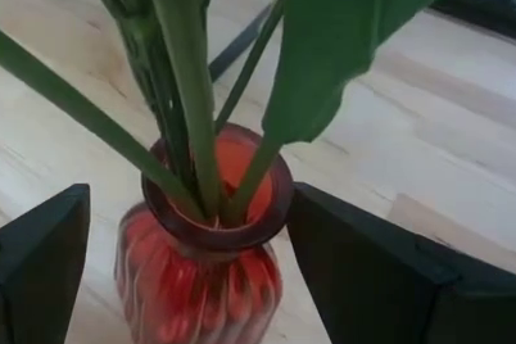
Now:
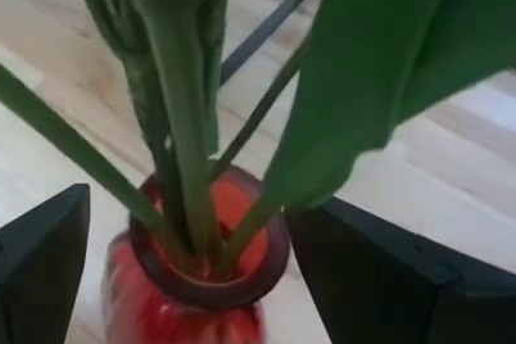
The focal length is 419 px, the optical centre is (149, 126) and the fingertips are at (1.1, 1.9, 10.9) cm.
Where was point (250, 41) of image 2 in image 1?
[241, 40]
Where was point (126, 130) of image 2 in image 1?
[135, 114]
